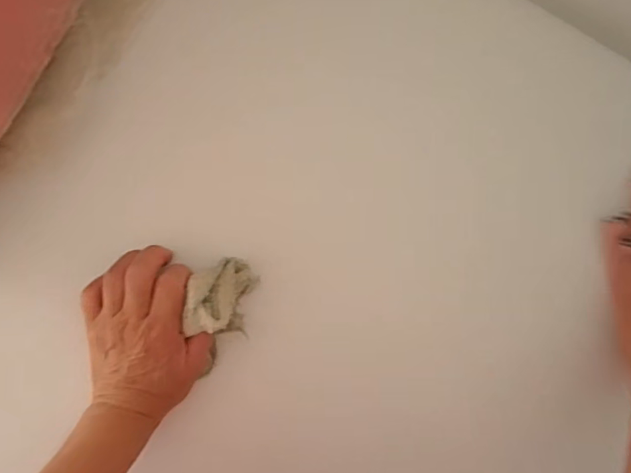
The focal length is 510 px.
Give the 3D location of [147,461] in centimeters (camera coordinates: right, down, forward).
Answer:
(-15.9, 21.3, 48.7)

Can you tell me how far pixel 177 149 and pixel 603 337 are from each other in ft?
1.418

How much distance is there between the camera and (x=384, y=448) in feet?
1.670

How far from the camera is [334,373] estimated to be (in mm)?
539

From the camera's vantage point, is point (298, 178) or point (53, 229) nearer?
point (53, 229)

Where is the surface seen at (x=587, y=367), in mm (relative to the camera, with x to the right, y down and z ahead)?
(239, 115, 453)

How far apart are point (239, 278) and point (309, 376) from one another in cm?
18.0

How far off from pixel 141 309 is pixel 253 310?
0.174 meters

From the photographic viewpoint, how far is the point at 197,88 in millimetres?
491

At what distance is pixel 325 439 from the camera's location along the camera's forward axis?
525 mm

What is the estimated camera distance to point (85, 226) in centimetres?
47.5

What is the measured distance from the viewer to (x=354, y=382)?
0.533 m

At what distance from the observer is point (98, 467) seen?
1.128ft

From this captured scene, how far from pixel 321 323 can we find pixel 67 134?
11.91 inches

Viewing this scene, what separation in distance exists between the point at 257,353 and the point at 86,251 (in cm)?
19.9

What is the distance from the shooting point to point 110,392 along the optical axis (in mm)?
393

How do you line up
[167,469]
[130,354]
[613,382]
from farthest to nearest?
[167,469] → [613,382] → [130,354]

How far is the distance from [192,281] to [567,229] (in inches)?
13.98

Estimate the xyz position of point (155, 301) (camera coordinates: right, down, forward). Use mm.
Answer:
(-122, 49, 390)

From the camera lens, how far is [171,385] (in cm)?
39.6

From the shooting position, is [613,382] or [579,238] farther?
[579,238]

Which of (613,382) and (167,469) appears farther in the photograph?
(167,469)

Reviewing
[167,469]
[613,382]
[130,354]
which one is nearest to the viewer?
[130,354]
